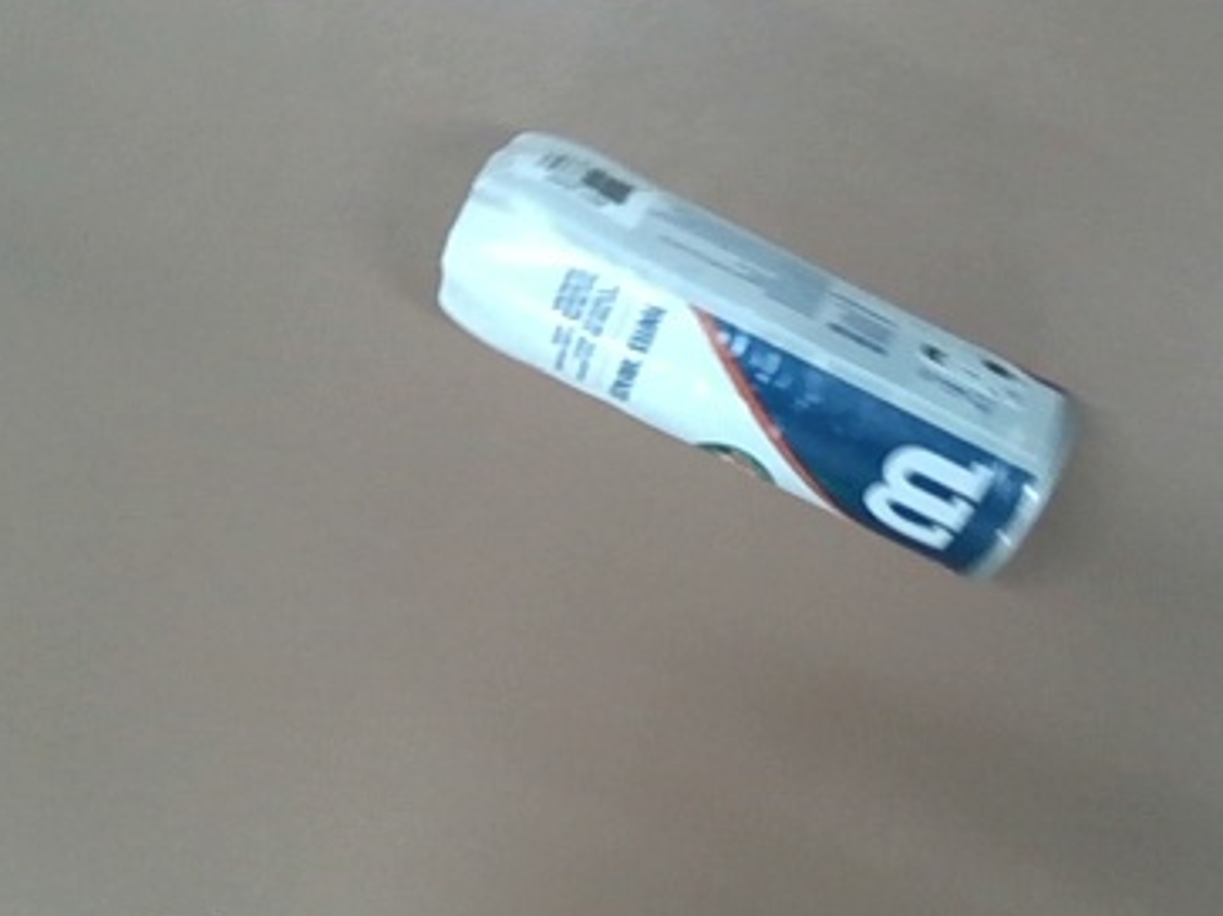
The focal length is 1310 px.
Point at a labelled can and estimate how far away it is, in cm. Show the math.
Position in the image: (584, 267)
Edges: (462, 209), (1046, 501)
Span in the image = sqrt((1046 - 462)^2 + (501 - 209)^2) = 653 px
True span ≈ 21.4 cm
Distance from the camera = focal length * true span / span in the image = 1310 * 21.4 / 653 = 42.9 cm
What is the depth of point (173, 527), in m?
0.528
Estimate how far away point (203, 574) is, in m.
0.532
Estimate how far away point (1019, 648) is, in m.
0.513
